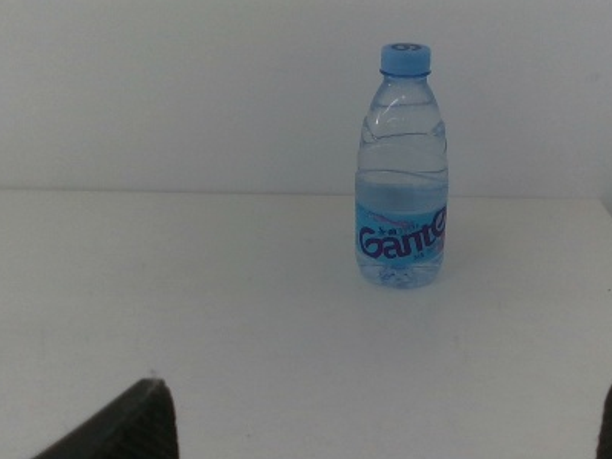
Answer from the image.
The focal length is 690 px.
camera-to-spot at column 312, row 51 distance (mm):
593
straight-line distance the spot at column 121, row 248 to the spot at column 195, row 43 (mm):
184
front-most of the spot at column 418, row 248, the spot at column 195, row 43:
spot at column 418, row 248
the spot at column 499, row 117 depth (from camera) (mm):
609
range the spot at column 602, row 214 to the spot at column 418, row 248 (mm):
230
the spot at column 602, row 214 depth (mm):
610
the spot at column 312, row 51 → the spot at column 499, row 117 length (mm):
174
